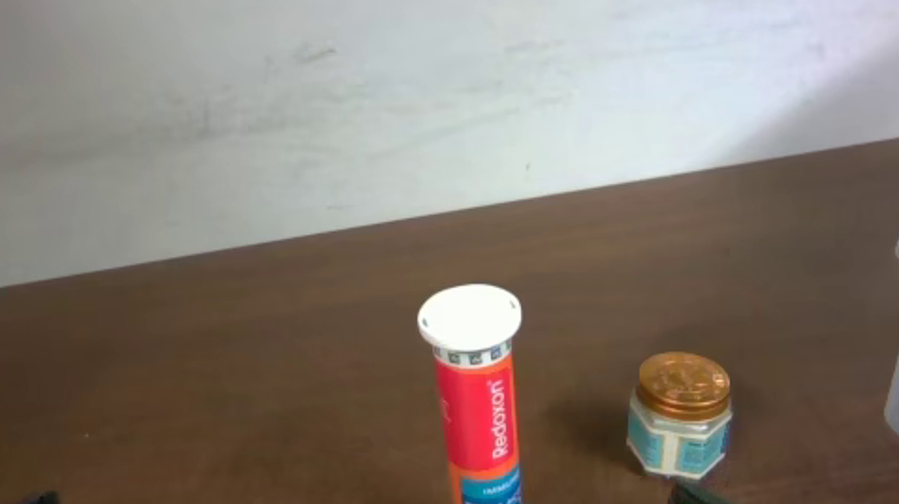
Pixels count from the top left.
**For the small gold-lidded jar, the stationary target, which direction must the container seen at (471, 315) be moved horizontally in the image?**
right

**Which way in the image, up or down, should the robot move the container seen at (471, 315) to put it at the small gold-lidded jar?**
down

